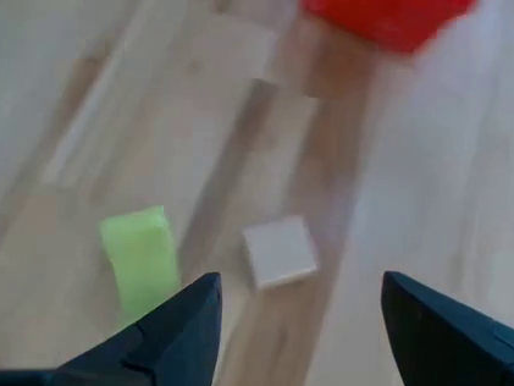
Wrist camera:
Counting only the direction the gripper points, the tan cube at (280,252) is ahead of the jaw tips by 8 cm.
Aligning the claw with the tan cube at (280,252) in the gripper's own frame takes 1 cm left and 3 cm down.
